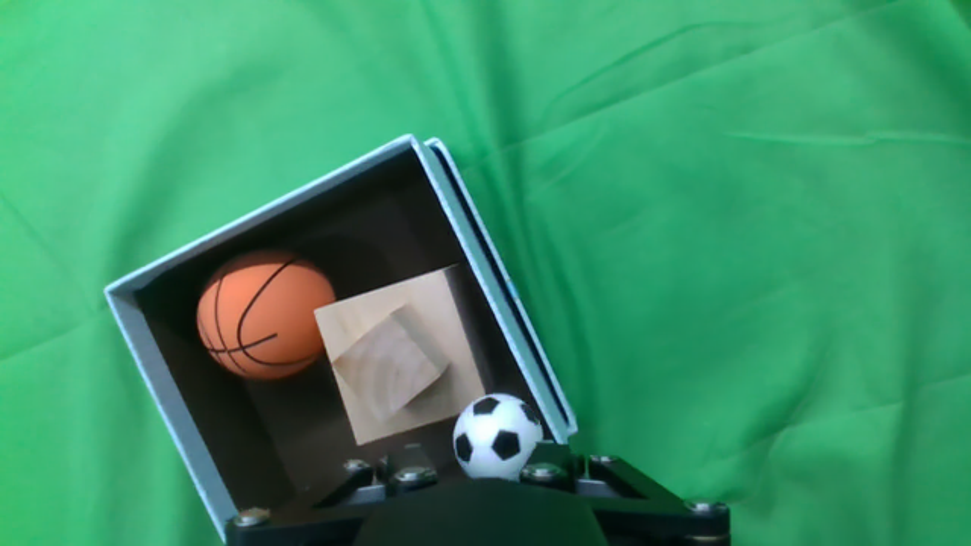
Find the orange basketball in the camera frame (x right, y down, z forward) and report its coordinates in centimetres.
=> (-9.5, 1.0, 29.2)
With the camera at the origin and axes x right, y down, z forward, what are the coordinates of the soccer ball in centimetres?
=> (0.3, 6.2, 25.2)
